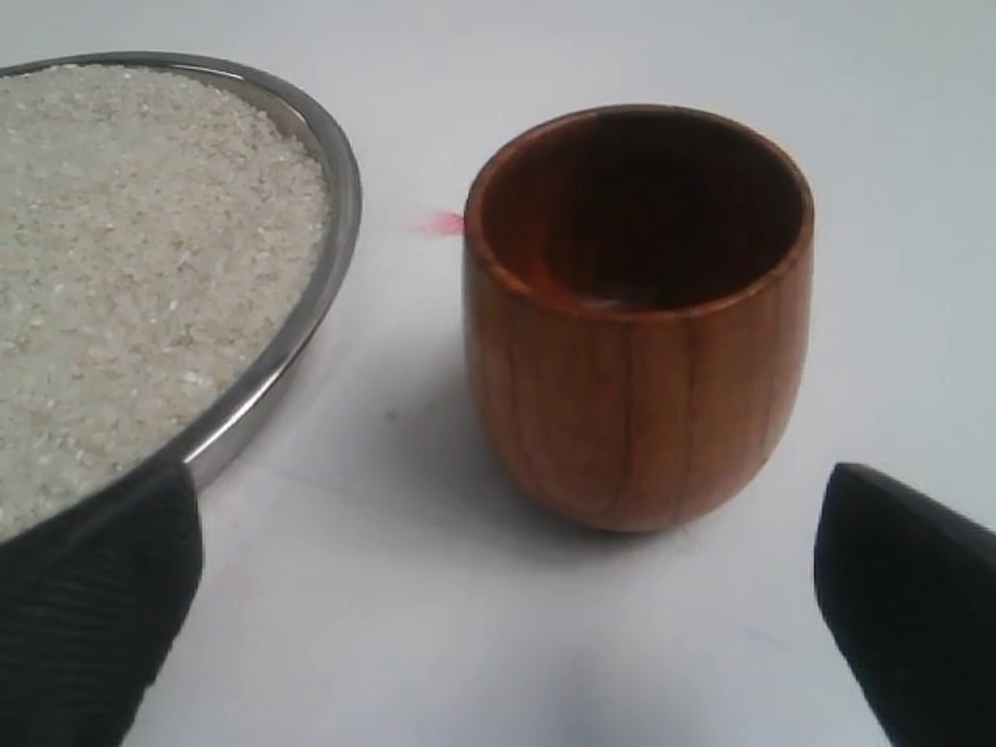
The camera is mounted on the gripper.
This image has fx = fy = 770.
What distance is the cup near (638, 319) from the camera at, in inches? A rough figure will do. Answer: Roughly 5 in from the viewpoint.
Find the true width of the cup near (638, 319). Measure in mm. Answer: Maybe 66 mm.
